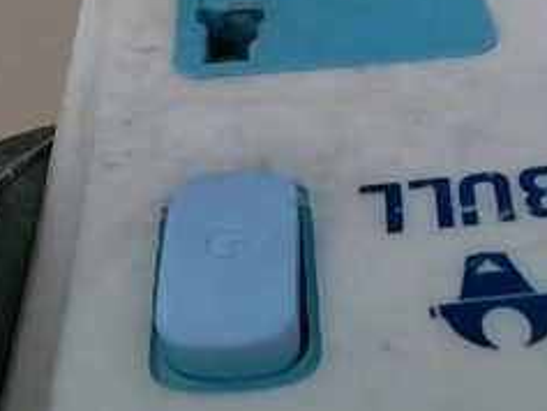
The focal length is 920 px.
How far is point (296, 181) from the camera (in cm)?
7.4
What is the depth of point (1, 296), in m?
0.072
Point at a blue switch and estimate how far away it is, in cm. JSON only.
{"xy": [225, 273], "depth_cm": 6.8}
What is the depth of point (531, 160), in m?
0.078
